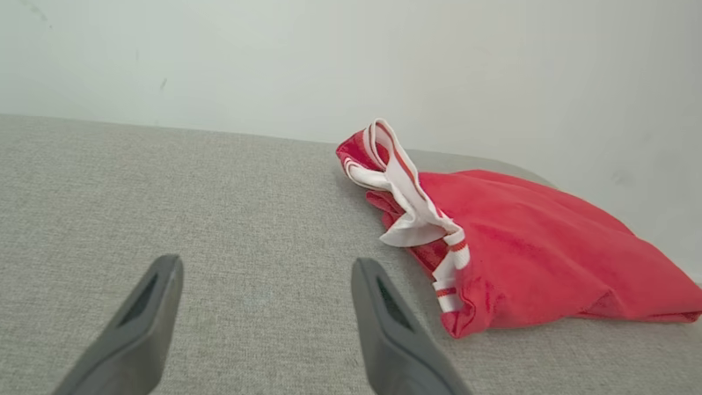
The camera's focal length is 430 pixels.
Query: How far is point 501,264 to point 523,327? (in meters)
Result: Roughly 0.040 m in a straight line.
Query: Point 66,11 or point 60,150, farther from camera?
Result: Point 66,11 sits farther back.
Query: Which is nearer to the camera, would you say: point 280,18 or point 501,264?
Result: Point 501,264 is closer.
